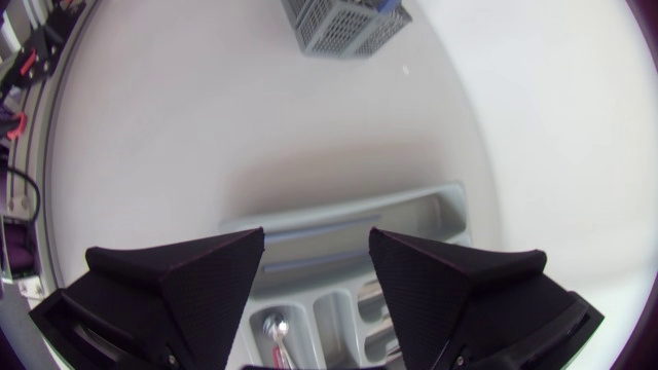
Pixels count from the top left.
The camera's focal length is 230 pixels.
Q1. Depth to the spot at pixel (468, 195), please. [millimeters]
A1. 433 mm

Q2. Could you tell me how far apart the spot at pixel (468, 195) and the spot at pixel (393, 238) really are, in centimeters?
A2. 45.2 cm

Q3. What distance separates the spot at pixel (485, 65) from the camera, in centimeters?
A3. 48.1 cm

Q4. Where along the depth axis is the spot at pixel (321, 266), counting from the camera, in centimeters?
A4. 26.1 cm

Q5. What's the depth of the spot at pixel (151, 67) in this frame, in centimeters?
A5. 22.6 cm

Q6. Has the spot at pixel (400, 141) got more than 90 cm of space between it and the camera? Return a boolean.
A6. false

